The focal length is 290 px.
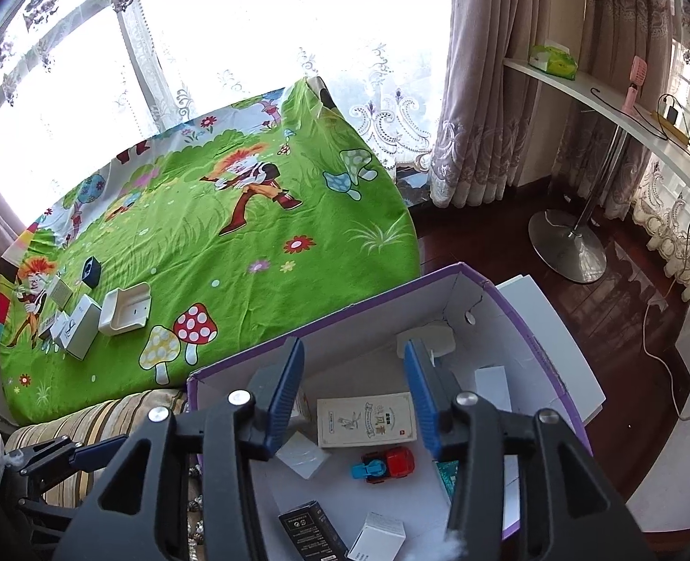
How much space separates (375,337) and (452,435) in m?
0.251

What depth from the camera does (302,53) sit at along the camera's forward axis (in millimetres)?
568

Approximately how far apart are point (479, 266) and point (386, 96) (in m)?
0.700

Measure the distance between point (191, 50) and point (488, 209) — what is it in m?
1.279

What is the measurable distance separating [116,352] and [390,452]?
1.128 feet

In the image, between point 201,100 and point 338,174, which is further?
point 201,100

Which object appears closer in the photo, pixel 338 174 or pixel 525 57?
pixel 338 174

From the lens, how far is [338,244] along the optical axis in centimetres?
30.9

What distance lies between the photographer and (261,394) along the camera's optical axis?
0.272 ft

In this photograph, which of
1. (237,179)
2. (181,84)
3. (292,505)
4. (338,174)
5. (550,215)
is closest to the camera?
(292,505)

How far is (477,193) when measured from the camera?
99.1cm

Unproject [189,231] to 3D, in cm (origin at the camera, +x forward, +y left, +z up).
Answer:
(37.3, 23.2, 7.1)

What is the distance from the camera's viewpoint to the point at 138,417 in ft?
0.612

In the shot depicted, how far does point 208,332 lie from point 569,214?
1537 mm

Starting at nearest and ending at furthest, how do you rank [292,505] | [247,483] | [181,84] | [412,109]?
1. [247,483]
2. [292,505]
3. [181,84]
4. [412,109]

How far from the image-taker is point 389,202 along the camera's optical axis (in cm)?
32.5

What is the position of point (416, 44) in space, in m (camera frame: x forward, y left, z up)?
(0.618, -0.211, 0.712)

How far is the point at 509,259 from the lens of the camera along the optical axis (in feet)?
3.254

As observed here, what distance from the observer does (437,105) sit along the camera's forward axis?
84.2 centimetres

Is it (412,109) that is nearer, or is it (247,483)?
(247,483)

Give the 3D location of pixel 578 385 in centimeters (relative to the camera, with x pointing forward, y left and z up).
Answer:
(26.6, -31.0, -14.6)

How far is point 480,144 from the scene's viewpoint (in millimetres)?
816

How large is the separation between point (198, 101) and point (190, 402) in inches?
28.27
